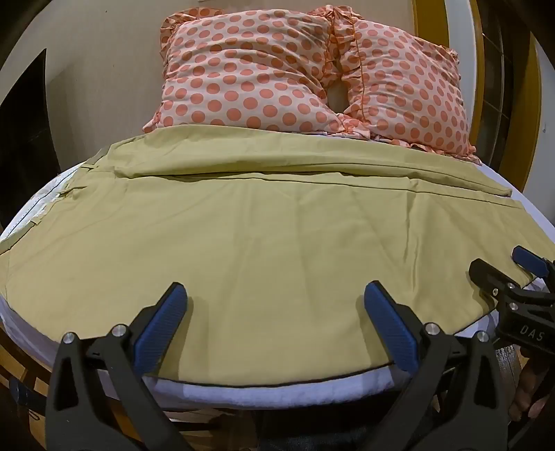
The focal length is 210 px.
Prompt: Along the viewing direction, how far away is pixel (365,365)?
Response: 7.7 centimeters

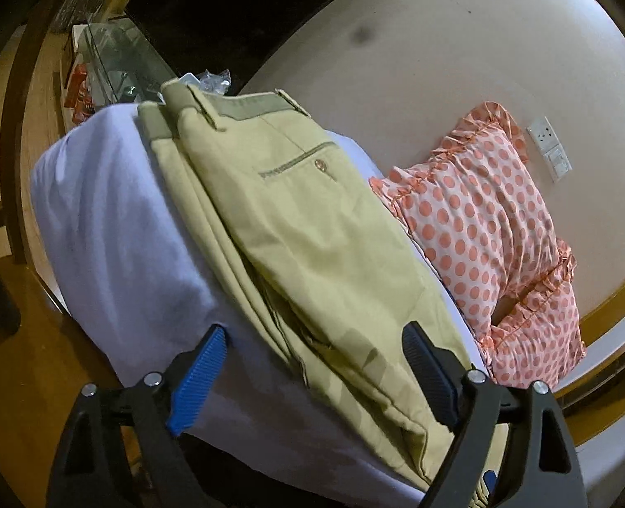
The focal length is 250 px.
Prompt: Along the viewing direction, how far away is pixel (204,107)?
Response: 13.0 centimeters

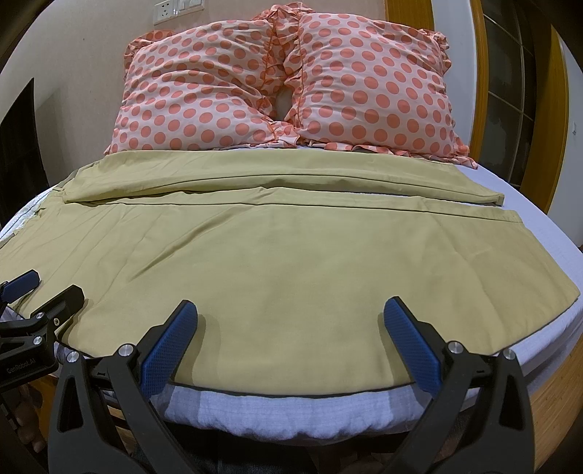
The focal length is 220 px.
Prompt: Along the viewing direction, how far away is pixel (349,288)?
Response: 12.8 centimeters

